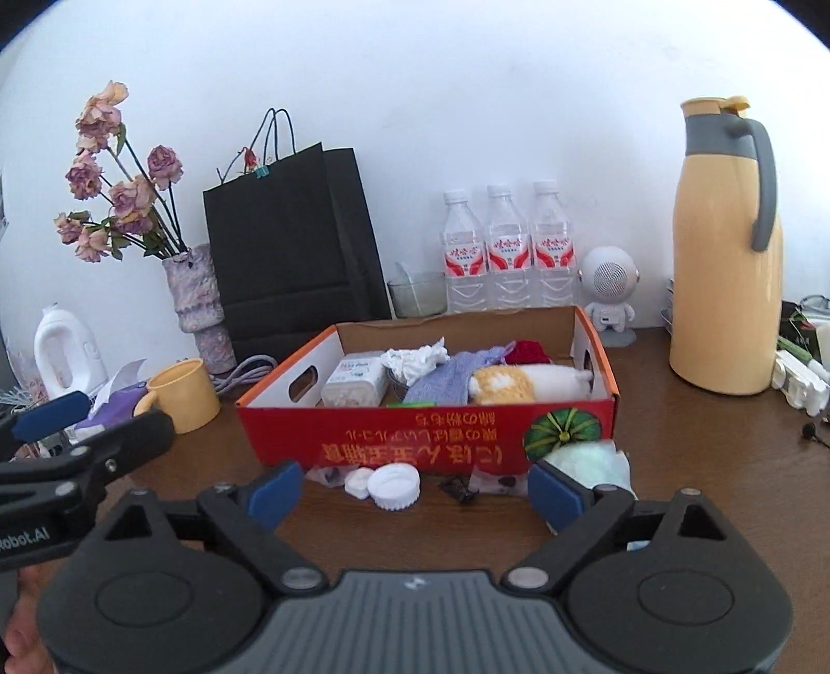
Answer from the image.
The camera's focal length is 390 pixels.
The white bottle cap at (396, 483) — how wide is it in reality in mm? Answer: 41mm.
Depth-wise, the soft tissue at (407, 366) or the white bottle cap at (396, 483): which comes first? Answer: The white bottle cap.
